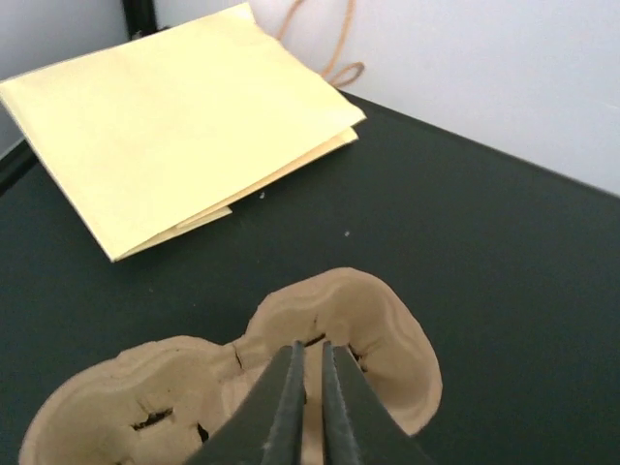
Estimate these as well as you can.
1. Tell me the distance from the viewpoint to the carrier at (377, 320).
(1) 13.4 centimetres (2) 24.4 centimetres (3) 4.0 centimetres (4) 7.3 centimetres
(2)
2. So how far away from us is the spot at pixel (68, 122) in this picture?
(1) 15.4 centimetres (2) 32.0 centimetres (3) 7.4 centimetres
(2)
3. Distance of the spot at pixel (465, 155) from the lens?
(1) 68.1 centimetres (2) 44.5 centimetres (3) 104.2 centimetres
(2)
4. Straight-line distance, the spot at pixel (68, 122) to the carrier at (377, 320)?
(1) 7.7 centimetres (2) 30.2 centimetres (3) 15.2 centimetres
(2)
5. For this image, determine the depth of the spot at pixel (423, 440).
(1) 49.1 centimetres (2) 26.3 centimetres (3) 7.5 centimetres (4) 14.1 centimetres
(2)
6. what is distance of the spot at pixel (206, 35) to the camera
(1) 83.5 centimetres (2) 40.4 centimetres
(2)
